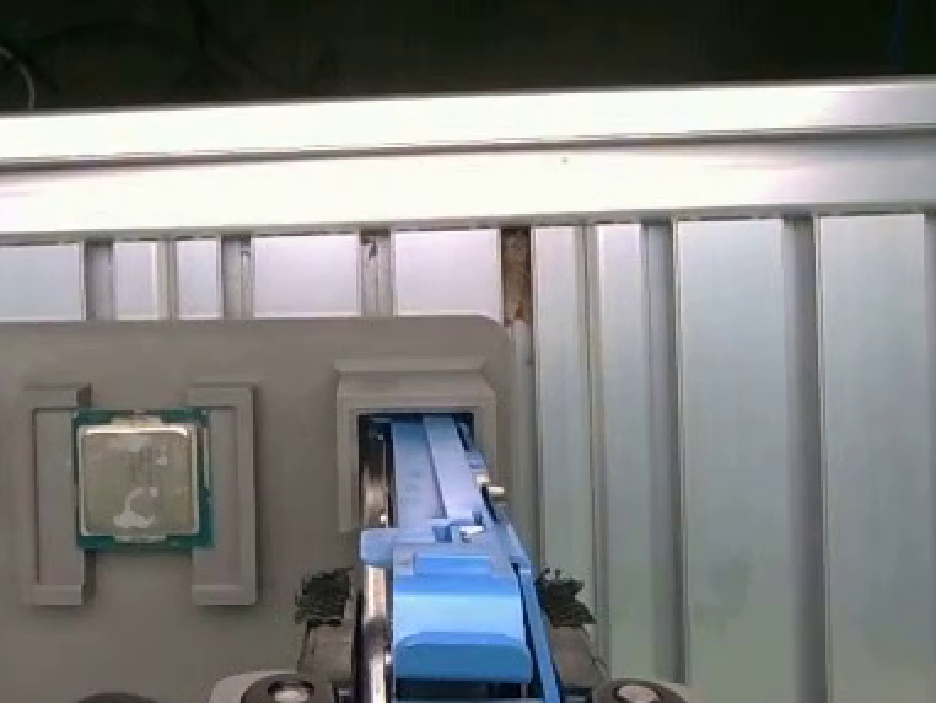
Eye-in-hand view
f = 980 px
measured depth of the processor chip ... 25.8 cm.
required jaw opening for the processor chip ... 3.5 cm.
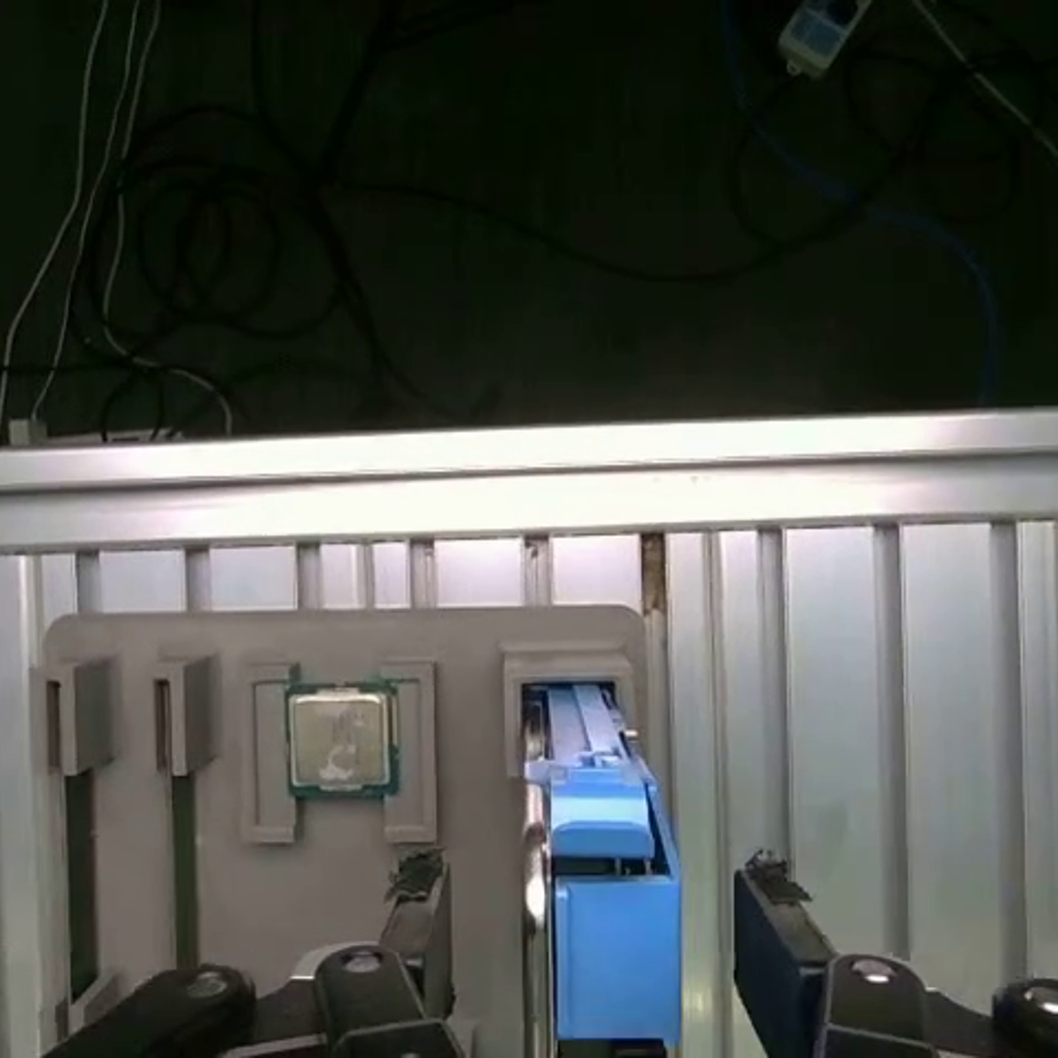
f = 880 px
measured depth of the processor chip ... 28.2 cm.
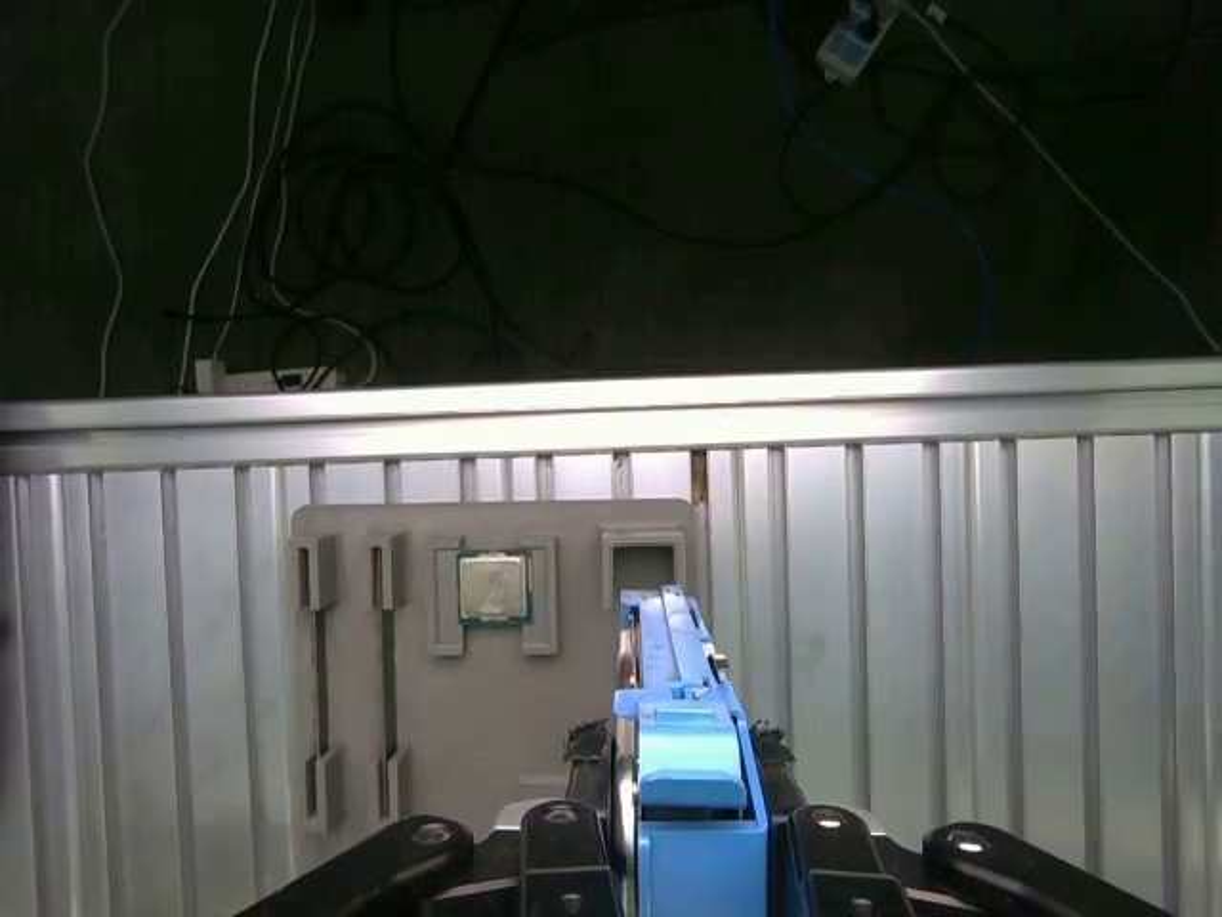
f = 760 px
measured depth of the square silver chip ... 37.1 cm.
